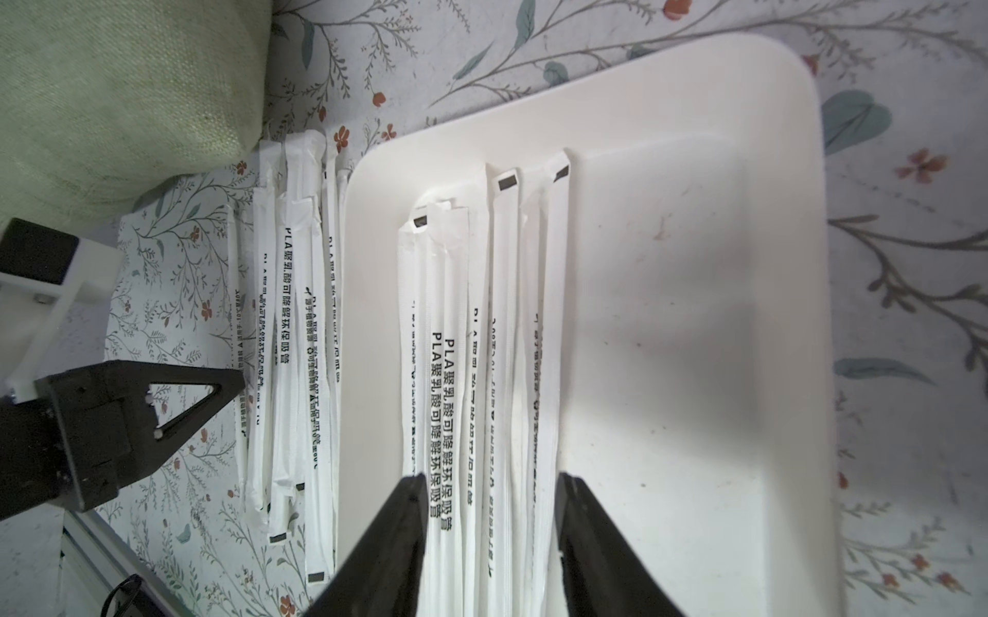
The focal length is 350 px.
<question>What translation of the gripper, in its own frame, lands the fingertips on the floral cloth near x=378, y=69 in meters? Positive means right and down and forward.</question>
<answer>[-0.077, -0.115, 0.210]</answer>
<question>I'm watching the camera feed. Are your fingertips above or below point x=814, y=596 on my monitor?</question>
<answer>above</answer>
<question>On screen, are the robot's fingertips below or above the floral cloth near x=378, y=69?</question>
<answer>below</answer>
